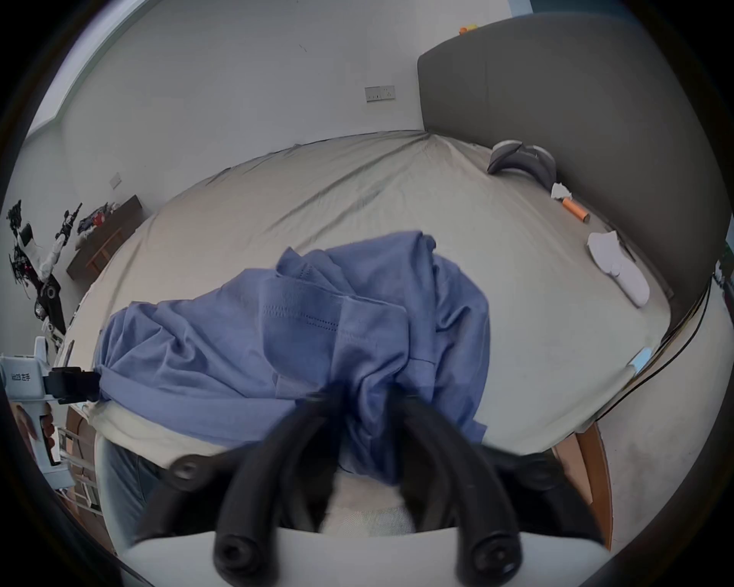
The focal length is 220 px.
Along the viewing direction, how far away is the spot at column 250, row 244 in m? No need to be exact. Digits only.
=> 0.32
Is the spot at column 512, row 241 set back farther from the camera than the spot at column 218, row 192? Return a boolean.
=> False
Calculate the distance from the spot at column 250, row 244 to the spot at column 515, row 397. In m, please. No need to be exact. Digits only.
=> 0.39
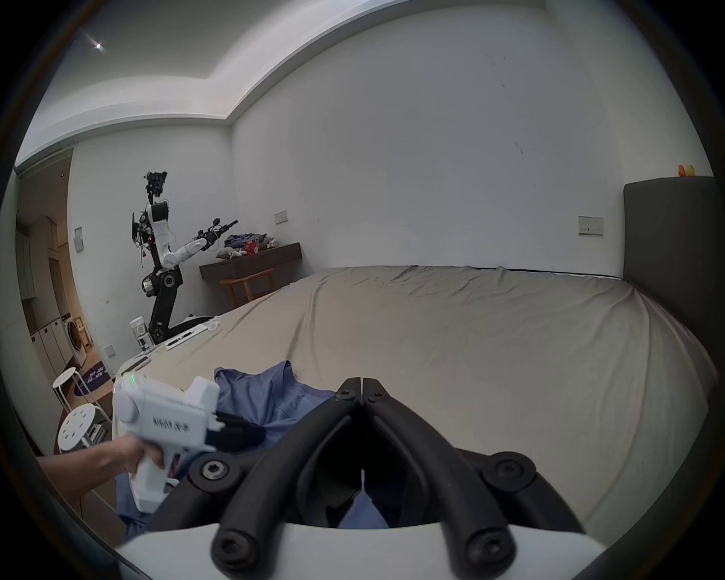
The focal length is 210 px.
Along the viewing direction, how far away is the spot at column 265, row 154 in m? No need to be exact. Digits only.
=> 1.58
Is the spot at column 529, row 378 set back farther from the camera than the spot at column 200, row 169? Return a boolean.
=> False
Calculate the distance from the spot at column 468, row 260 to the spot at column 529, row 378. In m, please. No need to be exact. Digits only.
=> 0.89
